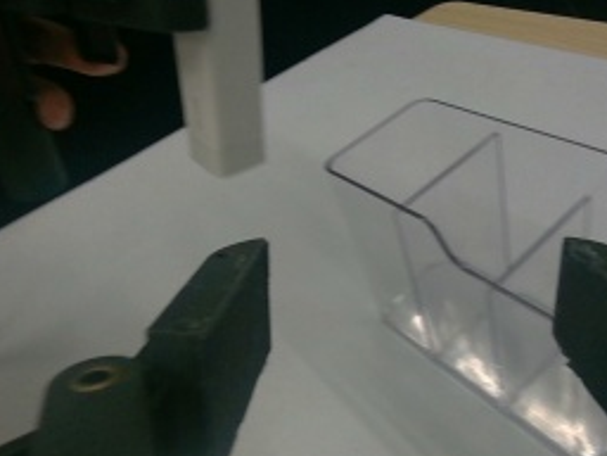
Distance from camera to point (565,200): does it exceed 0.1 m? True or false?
True.
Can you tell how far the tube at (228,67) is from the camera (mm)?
153 mm.
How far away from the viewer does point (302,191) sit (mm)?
395 mm.
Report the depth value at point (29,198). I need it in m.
0.237 m.
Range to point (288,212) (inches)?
14.9 in.
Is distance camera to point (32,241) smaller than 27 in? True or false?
True.
